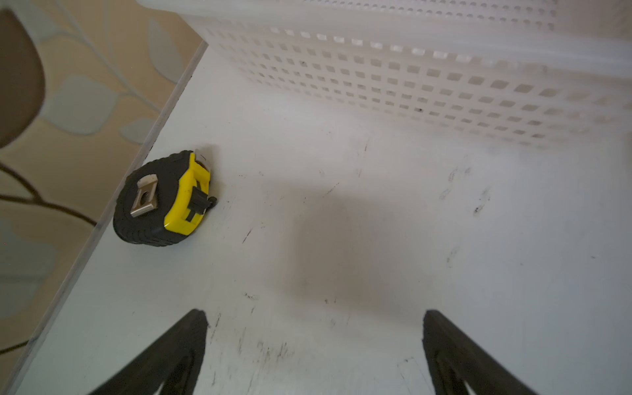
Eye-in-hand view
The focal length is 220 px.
Query: Say whether the tape measure is less than 8 cm from the pincer tips.
Result: No.
Query: Say whether the white basket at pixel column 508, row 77 is less than 10 cm from the pincer tips.
Result: No.
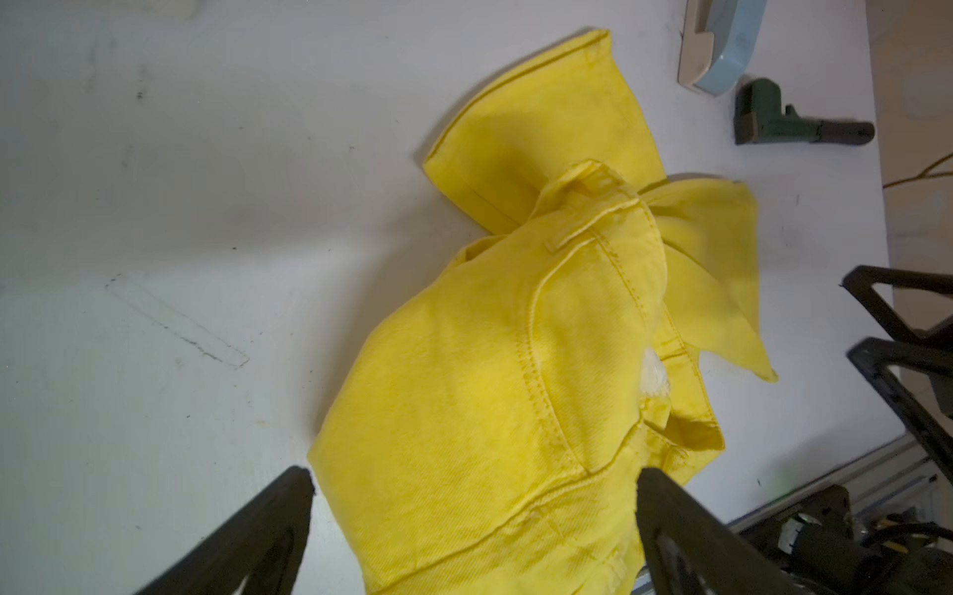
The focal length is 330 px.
Query: Say whether the light blue stapler is less than 20 cm from the pincer tips.
Result: No.
Query: Say whether the yellow cloth at pixel column 491, row 435 is less than 4 cm from the pincer tips.
Result: No.
